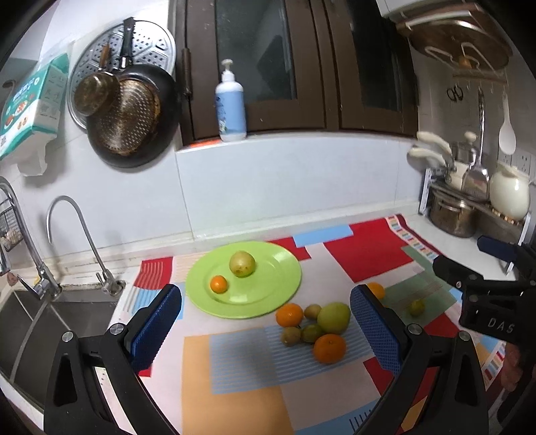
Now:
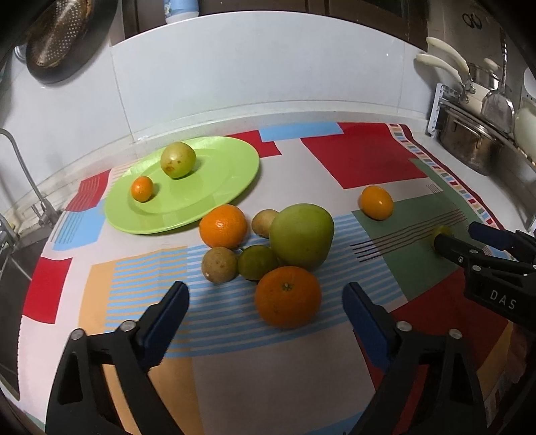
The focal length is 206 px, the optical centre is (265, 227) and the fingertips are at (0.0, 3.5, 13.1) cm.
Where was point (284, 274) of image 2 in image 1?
[329, 337]
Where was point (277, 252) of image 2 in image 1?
[322, 327]
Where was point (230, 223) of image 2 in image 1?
[296, 313]
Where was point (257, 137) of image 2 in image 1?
[293, 243]
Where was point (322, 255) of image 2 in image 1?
[345, 326]
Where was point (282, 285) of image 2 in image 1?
[328, 342]
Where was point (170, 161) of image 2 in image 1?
[239, 267]
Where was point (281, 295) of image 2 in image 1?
[328, 347]
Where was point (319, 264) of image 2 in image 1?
[344, 331]
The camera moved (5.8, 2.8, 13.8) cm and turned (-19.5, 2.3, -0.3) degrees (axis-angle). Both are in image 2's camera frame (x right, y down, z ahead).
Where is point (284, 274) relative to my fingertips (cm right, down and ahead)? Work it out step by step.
In image 1: (329, 337)
Lens distortion: too large to triangulate
Depth by eye ≈ 12.0 cm
Right of the camera = (x - centre x) × depth / focal length = (284 - 265) × 12.0 / 206 = 1.1 cm
Down from the camera = (y - centre y) × depth / focal length = (274 - 227) × 12.0 / 206 = 2.7 cm
Offset = (right, down, depth) - fingertips = (1.1, 2.7, 12.0) - (0.0, 3.5, 13.1) = (1.1, -0.8, -1.1) cm
If I closed now, would that point be between the fingertips? yes
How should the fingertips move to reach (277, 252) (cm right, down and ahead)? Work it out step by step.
In image 1: (322, 327)
Lens distortion: too large to triangulate
Depth by eye ≈ 14.1 cm
Right of the camera = (x - centre x) × depth / focal length = (277 - 265) × 14.1 / 206 = 0.8 cm
Down from the camera = (y - centre y) × depth / focal length = (252 - 227) × 14.1 / 206 = 1.7 cm
Offset = (right, down, depth) - fingertips = (0.8, 1.7, 14.1) - (0.0, 3.5, 13.1) = (0.8, -1.8, 1.0) cm
If I closed now, would that point be between the fingertips? maybe
